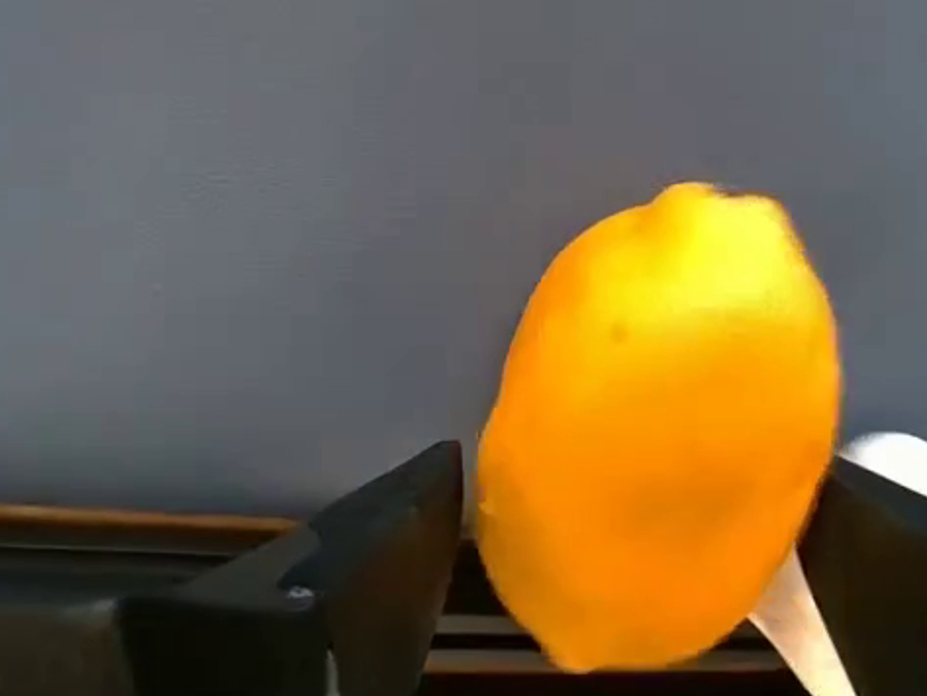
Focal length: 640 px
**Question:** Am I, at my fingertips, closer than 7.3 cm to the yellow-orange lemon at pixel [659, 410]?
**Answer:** Yes.

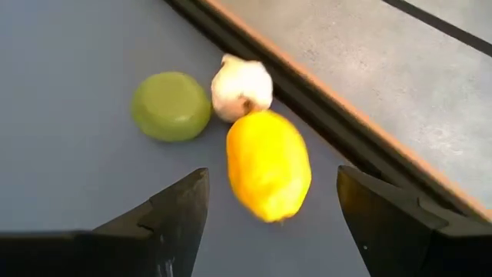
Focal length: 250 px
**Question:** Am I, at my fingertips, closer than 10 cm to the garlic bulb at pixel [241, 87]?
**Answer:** Yes.

